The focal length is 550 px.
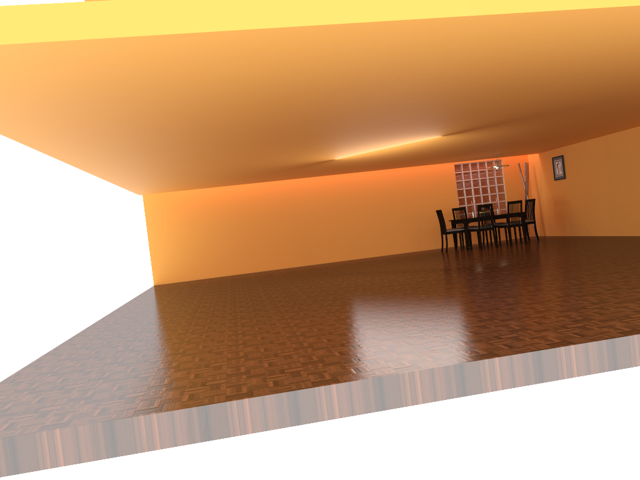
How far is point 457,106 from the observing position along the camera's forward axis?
16.9 feet

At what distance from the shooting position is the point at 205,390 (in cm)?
283

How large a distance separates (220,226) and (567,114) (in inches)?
261

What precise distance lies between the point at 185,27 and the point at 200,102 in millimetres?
1337

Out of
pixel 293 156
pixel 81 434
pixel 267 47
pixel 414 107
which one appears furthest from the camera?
pixel 293 156

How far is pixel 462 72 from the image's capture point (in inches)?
153

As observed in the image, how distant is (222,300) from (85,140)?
8.85ft

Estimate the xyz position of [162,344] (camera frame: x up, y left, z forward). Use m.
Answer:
(-0.80, 1.21, 4.26)

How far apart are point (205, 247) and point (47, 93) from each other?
25.2ft

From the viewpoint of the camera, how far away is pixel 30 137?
431 centimetres

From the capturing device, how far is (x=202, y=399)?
8.75 feet

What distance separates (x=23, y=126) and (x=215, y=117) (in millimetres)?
1374

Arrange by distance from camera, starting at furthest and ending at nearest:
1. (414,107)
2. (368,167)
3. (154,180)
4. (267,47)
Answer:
(368,167), (154,180), (414,107), (267,47)

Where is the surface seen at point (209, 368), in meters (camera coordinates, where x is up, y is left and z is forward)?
(-0.76, 0.66, 3.29)

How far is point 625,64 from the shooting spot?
4241mm

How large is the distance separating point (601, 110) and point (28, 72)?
19.9 ft

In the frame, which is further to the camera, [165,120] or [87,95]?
[165,120]

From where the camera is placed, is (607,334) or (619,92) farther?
(619,92)

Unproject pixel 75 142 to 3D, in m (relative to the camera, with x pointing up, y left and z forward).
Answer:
(0.83, 2.09, 4.74)

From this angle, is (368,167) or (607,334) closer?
(607,334)

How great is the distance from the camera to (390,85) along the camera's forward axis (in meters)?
4.01

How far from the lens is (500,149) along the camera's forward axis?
9.66m

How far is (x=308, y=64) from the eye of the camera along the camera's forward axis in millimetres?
3250
